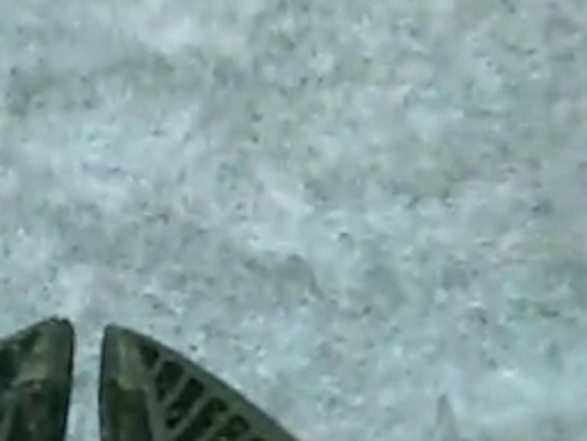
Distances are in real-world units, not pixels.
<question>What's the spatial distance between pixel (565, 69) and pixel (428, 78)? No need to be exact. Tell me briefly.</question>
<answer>About 20 millimetres.</answer>
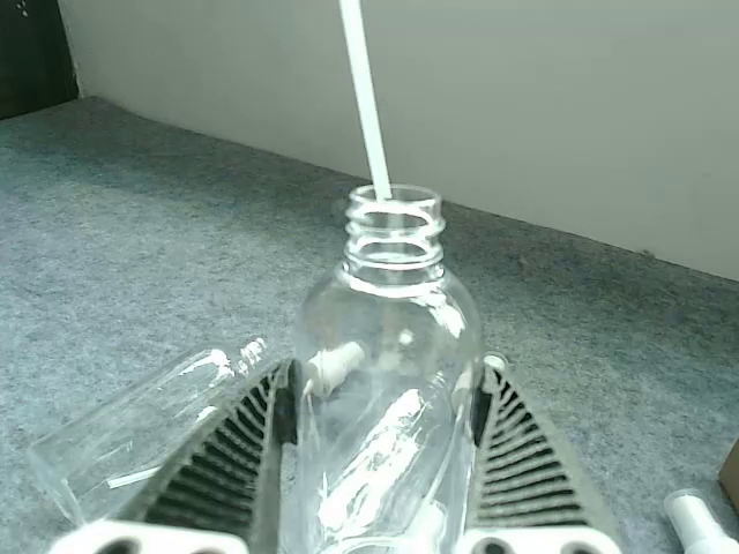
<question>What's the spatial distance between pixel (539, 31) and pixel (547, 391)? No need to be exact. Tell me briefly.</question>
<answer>About 275 millimetres.</answer>
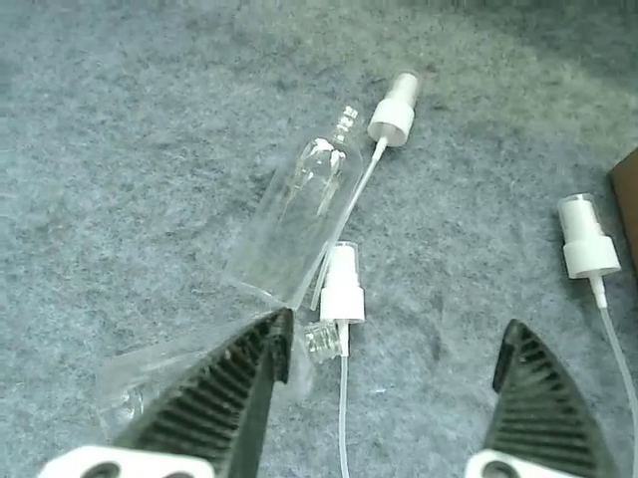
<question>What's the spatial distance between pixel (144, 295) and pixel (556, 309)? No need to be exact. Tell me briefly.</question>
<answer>About 220 millimetres.</answer>
